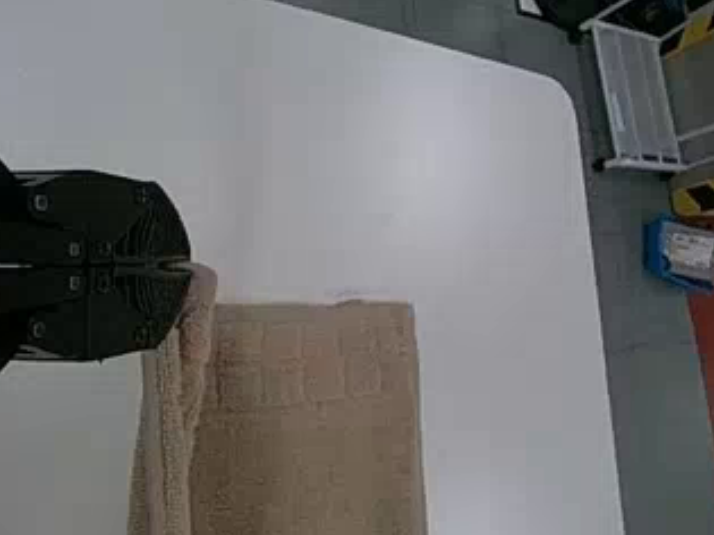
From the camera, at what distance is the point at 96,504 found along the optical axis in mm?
278

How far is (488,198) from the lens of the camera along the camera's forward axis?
0.448 metres

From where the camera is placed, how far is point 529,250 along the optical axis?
0.459 m

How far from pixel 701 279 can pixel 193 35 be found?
1.994m

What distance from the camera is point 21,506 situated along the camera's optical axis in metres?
0.262

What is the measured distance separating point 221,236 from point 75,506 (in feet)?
0.592

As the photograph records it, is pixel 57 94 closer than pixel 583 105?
Yes

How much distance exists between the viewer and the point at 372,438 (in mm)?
352

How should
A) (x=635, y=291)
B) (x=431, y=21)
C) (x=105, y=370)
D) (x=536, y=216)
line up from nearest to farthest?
(x=105, y=370)
(x=536, y=216)
(x=431, y=21)
(x=635, y=291)

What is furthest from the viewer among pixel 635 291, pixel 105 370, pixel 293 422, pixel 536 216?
pixel 635 291

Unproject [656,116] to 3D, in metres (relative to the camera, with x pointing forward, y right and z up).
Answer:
(1.860, 1.140, 0.575)

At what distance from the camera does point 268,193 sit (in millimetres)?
357

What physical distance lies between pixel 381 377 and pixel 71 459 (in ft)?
0.665

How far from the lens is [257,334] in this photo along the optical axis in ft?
1.085

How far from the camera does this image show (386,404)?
36.1 cm

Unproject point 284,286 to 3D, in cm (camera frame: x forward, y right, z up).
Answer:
(35.2, -5.2, -1.4)

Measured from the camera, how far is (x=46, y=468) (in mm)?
270

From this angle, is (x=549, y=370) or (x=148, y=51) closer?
(x=148, y=51)

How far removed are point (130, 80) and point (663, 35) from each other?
2279 mm

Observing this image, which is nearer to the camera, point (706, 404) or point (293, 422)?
point (293, 422)

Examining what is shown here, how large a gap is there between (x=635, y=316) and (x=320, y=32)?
1712 mm

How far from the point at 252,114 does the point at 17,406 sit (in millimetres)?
240

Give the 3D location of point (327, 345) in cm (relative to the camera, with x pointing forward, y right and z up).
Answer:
(35.0, -2.1, -5.6)
